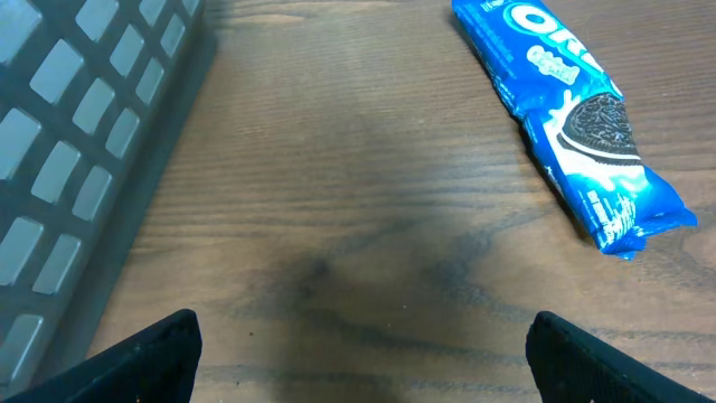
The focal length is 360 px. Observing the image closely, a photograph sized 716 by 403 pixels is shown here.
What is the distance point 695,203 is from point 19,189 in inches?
12.34

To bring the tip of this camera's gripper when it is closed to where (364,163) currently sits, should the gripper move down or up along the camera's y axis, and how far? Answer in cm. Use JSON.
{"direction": "up", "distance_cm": 5.7}

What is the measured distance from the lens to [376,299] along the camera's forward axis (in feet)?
0.627

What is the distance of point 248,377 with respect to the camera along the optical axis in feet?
0.600

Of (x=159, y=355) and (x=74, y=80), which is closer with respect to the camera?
(x=159, y=355)

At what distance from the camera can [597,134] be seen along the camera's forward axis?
0.178 meters

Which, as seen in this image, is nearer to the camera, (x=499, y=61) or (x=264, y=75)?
(x=499, y=61)

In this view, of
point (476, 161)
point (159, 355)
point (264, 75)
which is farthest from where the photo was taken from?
point (264, 75)

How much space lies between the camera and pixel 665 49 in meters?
0.233

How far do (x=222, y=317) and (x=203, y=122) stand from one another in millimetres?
135

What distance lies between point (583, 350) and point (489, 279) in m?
0.120

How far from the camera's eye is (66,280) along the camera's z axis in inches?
6.51

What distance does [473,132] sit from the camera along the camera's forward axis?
224mm

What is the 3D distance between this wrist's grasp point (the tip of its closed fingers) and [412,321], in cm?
9.7

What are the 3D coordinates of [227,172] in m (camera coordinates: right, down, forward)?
(-0.086, -0.019, 0.233)

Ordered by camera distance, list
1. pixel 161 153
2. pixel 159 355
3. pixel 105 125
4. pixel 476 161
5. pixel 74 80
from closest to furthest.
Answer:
pixel 159 355 → pixel 74 80 → pixel 105 125 → pixel 476 161 → pixel 161 153

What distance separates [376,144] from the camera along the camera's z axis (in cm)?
22.9

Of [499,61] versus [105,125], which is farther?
[499,61]

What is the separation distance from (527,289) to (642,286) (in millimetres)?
55

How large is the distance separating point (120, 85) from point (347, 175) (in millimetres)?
127

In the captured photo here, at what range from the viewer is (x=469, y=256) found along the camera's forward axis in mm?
194

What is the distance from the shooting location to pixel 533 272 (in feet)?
0.614

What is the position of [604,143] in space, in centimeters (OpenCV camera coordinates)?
(11.9, -2.8, 17.6)

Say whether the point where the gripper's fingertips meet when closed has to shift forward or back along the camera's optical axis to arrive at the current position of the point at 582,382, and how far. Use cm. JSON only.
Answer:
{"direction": "back", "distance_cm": 2.3}

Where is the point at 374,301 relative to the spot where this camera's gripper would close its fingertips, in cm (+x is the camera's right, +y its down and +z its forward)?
(0.8, 1.9, 9.5)

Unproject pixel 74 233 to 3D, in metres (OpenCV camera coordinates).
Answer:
(-0.132, 0.014, 0.166)

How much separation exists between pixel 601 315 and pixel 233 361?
0.608 feet
